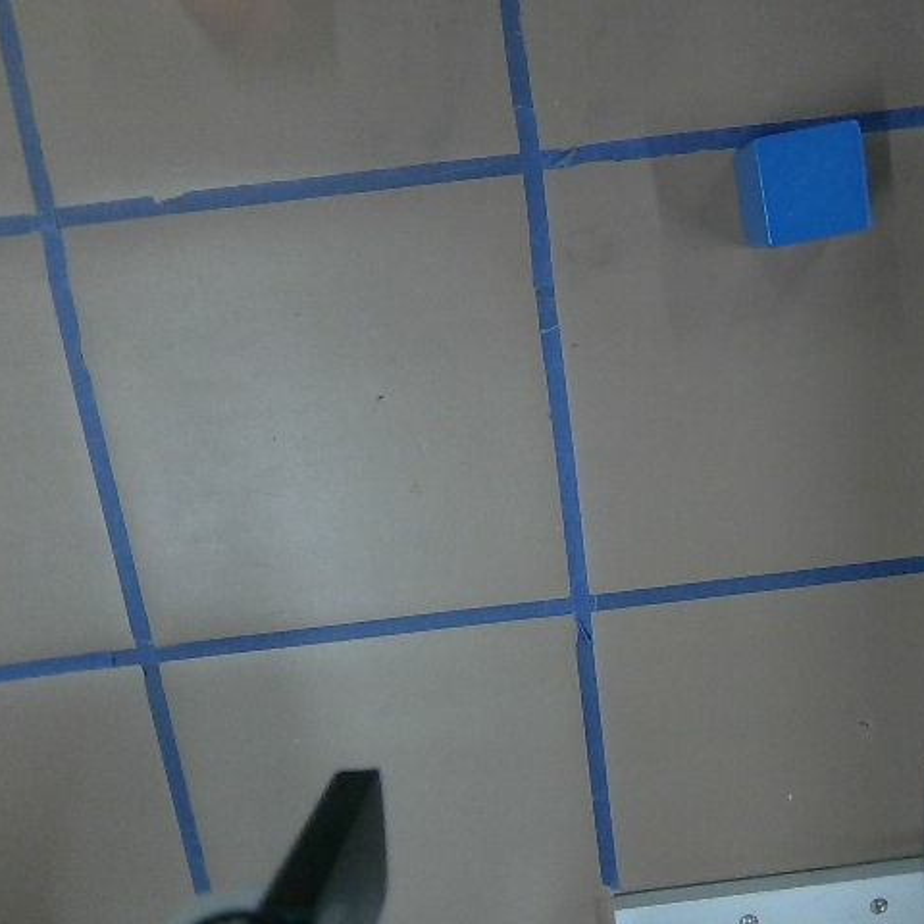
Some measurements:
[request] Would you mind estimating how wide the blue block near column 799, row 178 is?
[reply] 2 inches
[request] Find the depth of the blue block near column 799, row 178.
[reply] 16 inches
